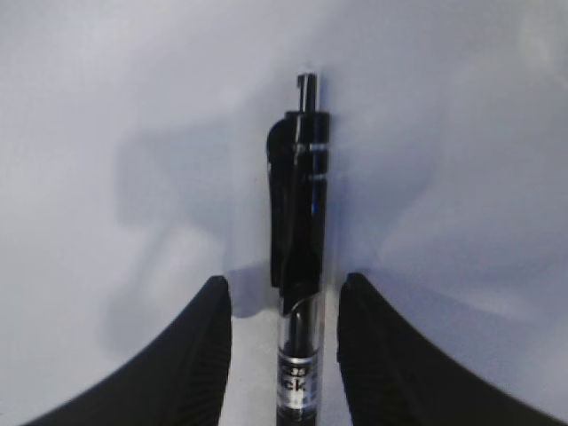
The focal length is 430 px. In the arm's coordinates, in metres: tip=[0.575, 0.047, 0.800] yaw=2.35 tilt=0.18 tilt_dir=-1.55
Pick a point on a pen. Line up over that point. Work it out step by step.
Pen: pixel (296, 144)
Spot straight below the gripper: (281, 288)
Gap right in the picture ~ 0.003 m
Gap up in the picture ~ 0.040 m
Picture right, in the arm's axes = (cos(yaw), sin(yaw)) = (cos(2.35), sin(2.35)) = (-0.703, 0.711)
Picture up, in the arm's axes = (-sin(yaw), cos(yaw)) = (-0.711, -0.703)
Move = gap right * picture right + gap up * picture up = 0.003 * (-0.703, 0.711) + 0.040 * (-0.711, -0.703) = (-0.031, -0.026) m
Goal = tip + move = (0.575, 0.047) + (-0.031, -0.026) = (0.544, 0.021) m
Distance to move = sqrt((-0.031)**2 + (-0.026)**2) = 0.040 m
Already lined up (within 0.02 m)? 0.040 >= 0.02, so no
